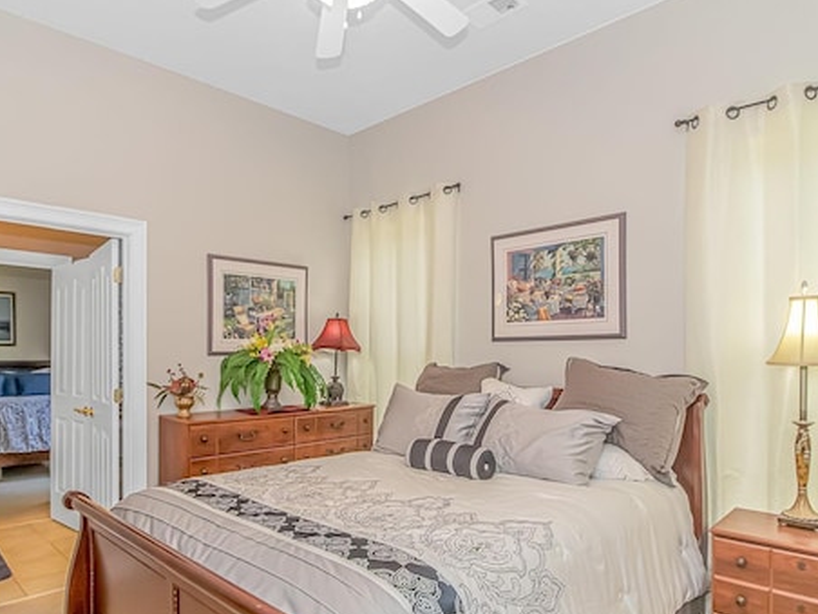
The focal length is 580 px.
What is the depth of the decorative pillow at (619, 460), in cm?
256.1
